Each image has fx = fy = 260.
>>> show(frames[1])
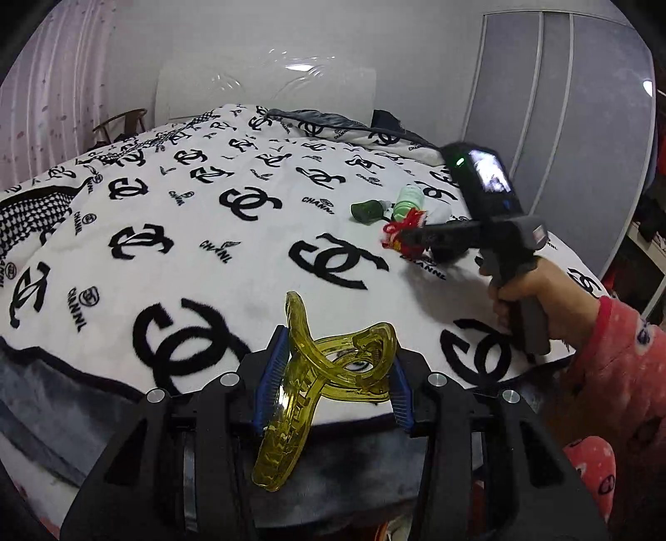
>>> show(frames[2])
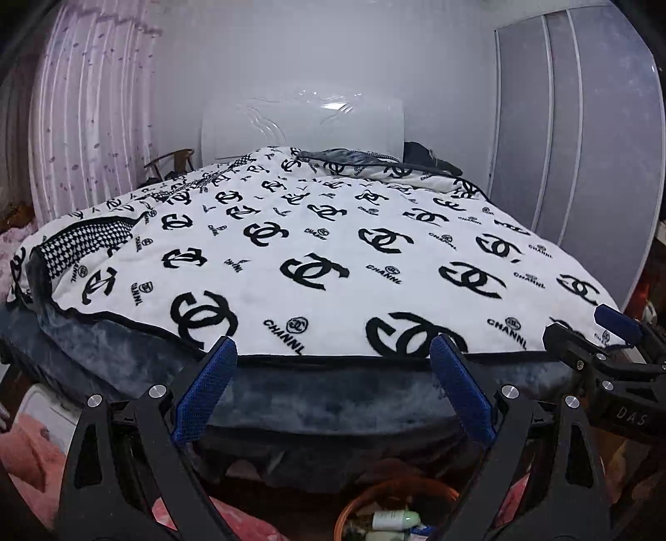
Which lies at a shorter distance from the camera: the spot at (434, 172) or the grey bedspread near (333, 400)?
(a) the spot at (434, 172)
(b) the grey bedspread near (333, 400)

(b) the grey bedspread near (333, 400)

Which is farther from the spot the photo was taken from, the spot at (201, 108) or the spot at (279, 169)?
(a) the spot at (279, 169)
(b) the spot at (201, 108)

(b) the spot at (201, 108)

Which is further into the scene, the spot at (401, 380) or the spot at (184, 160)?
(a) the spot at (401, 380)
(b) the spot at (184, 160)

(b) the spot at (184, 160)

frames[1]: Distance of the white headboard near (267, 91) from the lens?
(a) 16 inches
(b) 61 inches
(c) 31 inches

(b) 61 inches

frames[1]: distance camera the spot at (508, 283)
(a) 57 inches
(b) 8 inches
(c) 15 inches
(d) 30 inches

(b) 8 inches

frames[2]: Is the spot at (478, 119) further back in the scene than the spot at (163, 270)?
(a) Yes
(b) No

(a) Yes

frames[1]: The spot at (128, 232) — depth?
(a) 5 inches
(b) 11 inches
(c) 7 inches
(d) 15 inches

(b) 11 inches

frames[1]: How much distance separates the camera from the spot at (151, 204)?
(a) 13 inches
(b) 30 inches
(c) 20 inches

(a) 13 inches

